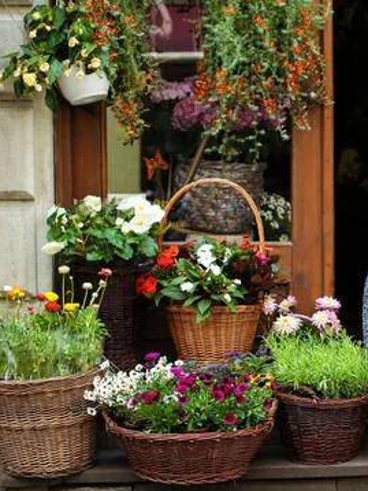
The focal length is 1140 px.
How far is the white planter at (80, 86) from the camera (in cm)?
529.7
